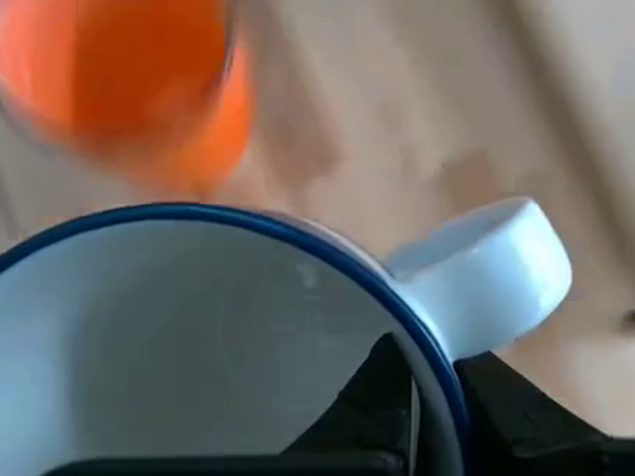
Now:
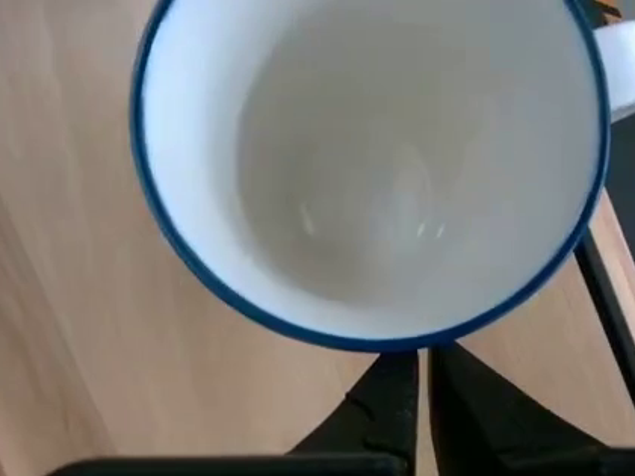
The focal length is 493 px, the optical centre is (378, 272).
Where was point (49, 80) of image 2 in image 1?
out of view
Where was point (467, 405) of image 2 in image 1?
on the gripper
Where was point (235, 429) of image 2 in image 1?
[614, 34]
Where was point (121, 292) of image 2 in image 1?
out of view
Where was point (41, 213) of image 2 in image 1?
out of view
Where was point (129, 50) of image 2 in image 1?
out of view
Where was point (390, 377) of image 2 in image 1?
on the gripper
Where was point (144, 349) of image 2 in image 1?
out of view
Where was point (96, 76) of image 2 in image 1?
out of view
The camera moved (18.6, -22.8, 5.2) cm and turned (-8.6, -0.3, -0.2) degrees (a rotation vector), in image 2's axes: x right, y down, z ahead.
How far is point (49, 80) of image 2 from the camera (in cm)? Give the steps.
Same point in image 1: out of view, so can't triangulate
Estimated depth ≈ 18.1 cm
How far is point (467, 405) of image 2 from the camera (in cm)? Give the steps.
Same point in image 1: it moves with the camera, so can't triangulate
Estimated depth ≈ 7.2 cm
